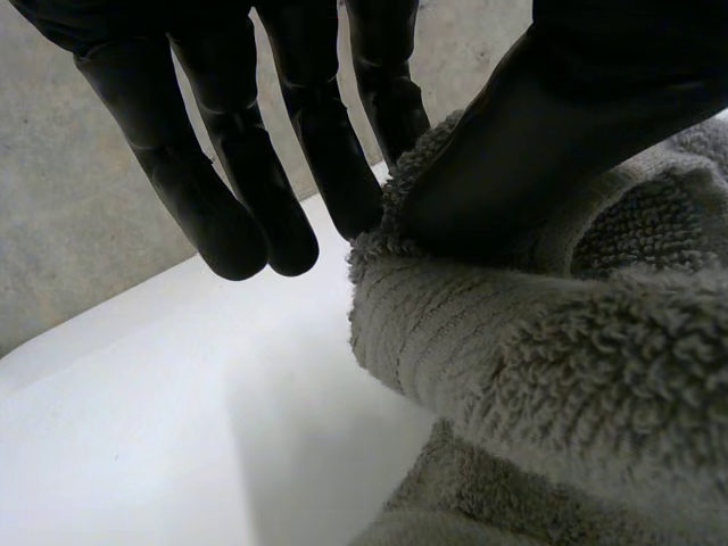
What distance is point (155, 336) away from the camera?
0.40 meters

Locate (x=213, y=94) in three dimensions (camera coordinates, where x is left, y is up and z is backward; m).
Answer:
(0.042, 0.051, -0.124)

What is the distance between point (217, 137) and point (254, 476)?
15.9cm

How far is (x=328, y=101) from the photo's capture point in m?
0.14

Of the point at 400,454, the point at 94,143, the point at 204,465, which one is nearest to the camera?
the point at 400,454

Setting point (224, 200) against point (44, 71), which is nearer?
point (224, 200)

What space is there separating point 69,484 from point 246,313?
163mm

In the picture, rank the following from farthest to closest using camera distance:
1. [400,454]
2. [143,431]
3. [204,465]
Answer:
[143,431]
[204,465]
[400,454]

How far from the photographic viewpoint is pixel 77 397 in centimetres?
35.7

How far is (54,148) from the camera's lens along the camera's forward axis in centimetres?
50.3

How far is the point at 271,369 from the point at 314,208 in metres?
0.32

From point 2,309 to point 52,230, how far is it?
11.6cm

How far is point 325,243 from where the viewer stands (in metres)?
0.44

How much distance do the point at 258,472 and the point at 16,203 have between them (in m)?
0.49

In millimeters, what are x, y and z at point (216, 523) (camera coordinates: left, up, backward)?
(66, -110, -198)

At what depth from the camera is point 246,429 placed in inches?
9.57

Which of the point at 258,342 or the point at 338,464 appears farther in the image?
the point at 258,342

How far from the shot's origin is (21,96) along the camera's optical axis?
1.565ft

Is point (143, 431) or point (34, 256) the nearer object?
point (143, 431)

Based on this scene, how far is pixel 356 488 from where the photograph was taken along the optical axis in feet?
0.61

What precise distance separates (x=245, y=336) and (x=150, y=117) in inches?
9.68

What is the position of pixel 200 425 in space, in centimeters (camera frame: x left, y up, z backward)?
(9.6, -8.7, -26.0)

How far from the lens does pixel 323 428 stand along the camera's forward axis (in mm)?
223
